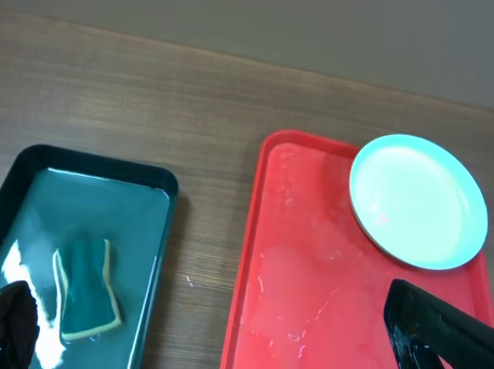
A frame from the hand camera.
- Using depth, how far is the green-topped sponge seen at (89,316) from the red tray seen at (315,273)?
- 24.8 cm
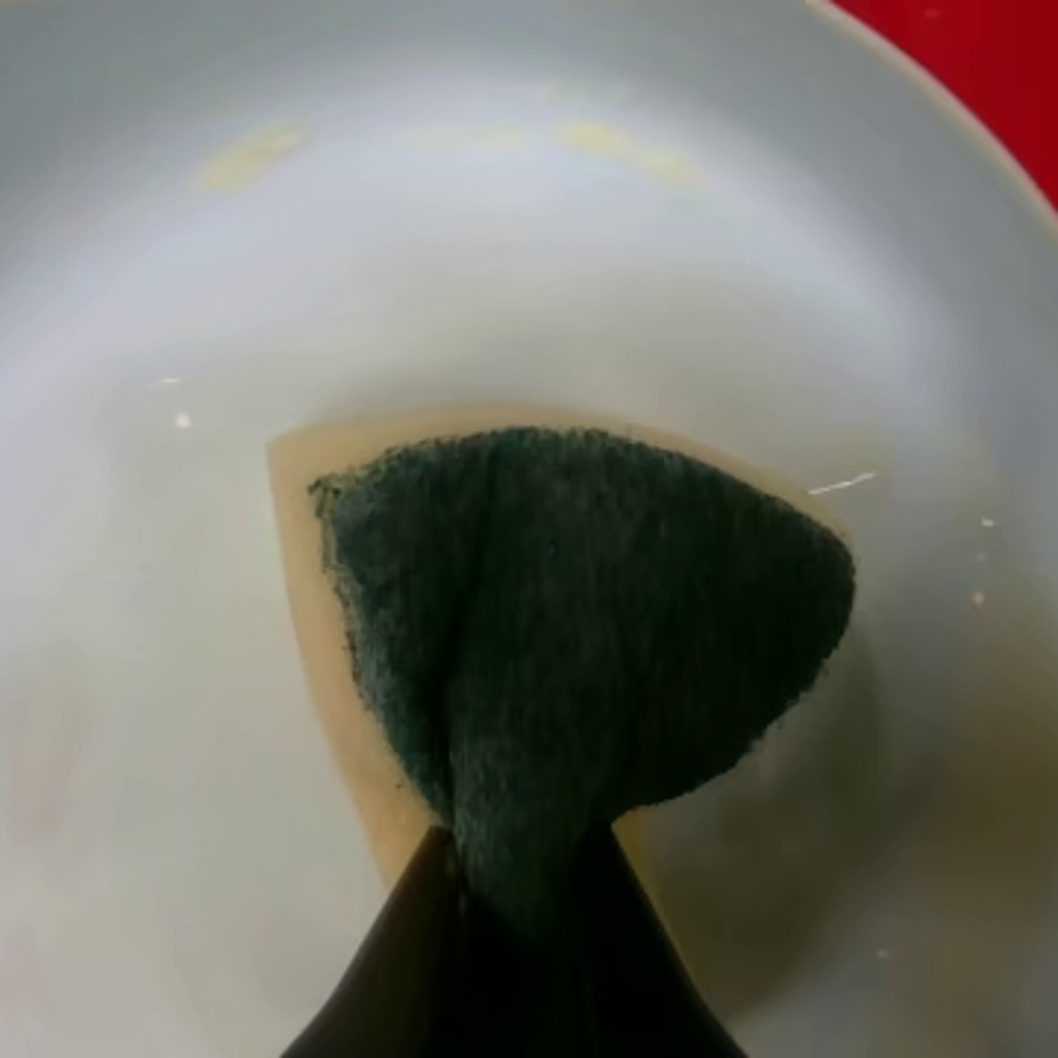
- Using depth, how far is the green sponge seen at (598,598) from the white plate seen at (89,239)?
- 7.1 cm
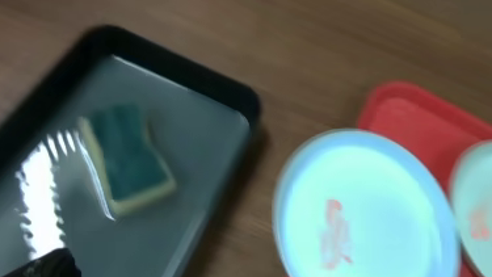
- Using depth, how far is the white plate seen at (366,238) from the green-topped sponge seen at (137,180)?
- 20.9 cm
